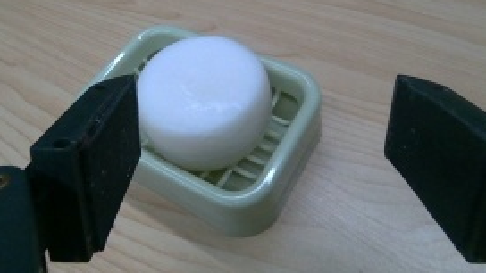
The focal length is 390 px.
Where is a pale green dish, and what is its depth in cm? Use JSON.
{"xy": [236, 195], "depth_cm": 16.6}
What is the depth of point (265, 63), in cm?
21.0
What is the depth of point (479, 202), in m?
0.071
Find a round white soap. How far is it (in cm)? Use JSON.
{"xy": [204, 95], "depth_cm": 17.7}
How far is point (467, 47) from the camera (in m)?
0.241
